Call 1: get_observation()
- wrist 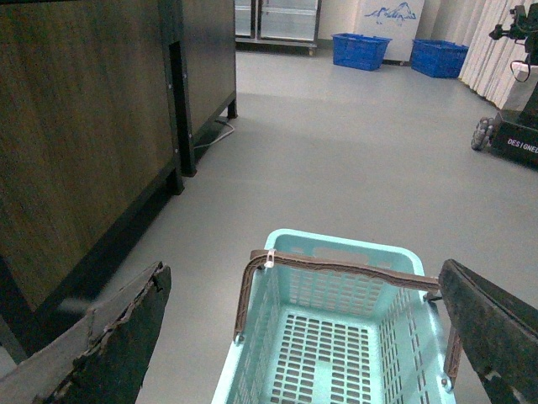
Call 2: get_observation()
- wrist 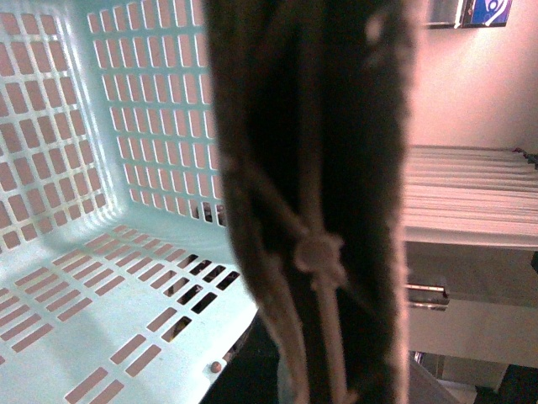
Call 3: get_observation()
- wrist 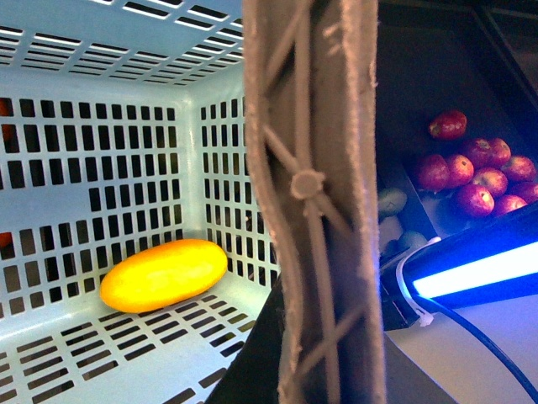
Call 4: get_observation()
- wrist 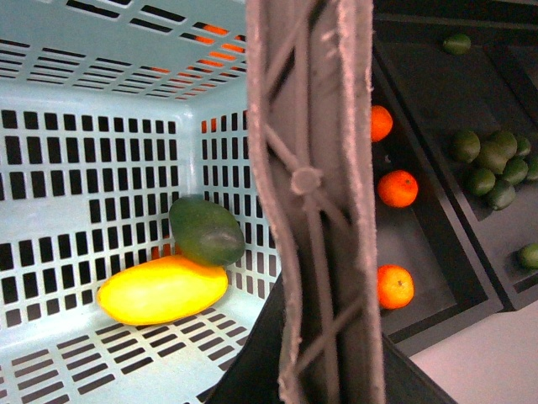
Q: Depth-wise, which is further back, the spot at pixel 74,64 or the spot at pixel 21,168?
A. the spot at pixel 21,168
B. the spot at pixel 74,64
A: A. the spot at pixel 21,168
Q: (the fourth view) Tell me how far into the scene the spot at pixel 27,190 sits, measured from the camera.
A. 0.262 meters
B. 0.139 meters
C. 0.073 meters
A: A. 0.262 meters
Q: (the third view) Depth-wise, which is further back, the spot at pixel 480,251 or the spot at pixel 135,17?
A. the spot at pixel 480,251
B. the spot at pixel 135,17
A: A. the spot at pixel 480,251
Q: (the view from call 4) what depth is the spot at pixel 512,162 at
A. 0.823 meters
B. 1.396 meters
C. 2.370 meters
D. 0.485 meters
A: A. 0.823 meters
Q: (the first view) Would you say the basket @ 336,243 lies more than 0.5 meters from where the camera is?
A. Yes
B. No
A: A. Yes
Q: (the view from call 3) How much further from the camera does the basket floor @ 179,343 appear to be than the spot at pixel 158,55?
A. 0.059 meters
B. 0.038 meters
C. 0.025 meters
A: B. 0.038 meters
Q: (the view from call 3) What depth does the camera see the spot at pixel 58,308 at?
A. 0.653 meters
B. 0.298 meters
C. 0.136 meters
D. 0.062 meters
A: B. 0.298 meters
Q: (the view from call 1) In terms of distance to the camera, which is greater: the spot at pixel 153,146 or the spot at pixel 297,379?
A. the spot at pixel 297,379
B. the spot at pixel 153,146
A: B. the spot at pixel 153,146
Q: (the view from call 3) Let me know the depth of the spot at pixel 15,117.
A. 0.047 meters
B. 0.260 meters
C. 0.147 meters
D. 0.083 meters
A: B. 0.260 meters
